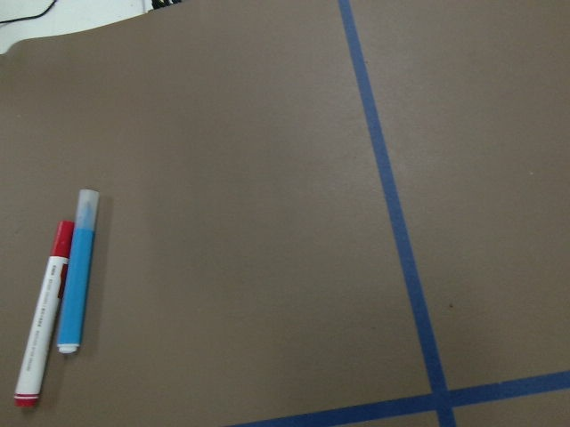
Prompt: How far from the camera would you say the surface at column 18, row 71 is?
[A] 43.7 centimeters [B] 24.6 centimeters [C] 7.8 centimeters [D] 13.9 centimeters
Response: A

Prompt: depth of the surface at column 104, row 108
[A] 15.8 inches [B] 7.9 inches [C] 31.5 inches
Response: A

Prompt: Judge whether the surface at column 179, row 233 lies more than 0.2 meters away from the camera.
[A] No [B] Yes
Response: B

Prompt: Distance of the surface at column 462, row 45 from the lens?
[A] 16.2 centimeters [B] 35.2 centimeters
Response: B

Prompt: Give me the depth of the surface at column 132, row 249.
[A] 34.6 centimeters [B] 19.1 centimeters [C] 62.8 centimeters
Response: A

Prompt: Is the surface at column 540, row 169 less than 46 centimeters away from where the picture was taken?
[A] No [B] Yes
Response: B

